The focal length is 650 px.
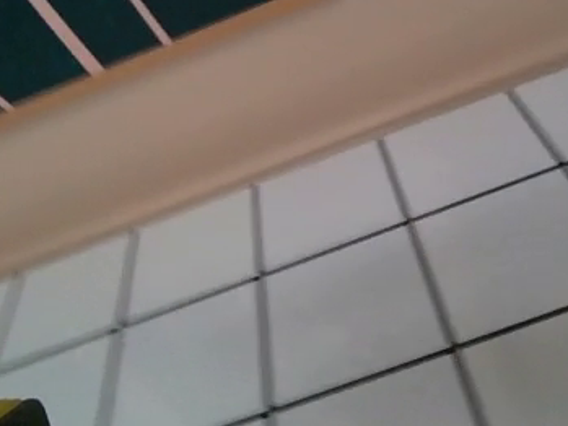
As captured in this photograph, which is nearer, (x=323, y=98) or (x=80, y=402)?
(x=80, y=402)

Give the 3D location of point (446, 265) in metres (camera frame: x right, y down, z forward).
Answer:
(0.092, 0.030, 0.357)

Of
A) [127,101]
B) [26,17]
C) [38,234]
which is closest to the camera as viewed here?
[26,17]

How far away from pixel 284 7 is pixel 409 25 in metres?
0.091

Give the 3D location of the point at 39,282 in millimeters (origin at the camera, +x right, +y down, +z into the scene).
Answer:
(-183, 52, 504)

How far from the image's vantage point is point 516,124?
0.419m

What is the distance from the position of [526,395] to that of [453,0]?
11.19 inches

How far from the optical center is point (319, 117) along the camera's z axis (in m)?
0.493

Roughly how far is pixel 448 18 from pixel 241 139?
0.179 meters

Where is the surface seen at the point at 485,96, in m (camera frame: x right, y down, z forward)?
(0.147, -0.085, 0.456)

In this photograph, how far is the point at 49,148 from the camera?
1.632 feet

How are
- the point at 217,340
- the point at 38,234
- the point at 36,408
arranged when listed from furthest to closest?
the point at 38,234 → the point at 217,340 → the point at 36,408

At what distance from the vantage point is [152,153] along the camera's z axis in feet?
1.656

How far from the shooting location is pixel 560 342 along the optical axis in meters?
0.295

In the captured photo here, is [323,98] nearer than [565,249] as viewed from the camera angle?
No

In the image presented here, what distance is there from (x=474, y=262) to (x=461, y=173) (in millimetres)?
78

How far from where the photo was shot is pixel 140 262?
473 mm

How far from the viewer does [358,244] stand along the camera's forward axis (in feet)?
1.305

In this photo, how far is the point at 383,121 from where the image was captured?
1.599ft

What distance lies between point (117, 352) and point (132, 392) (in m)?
0.038

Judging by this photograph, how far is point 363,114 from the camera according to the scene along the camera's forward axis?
49.2 centimetres

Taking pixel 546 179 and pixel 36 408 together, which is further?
pixel 546 179

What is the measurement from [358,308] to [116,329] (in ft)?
0.554
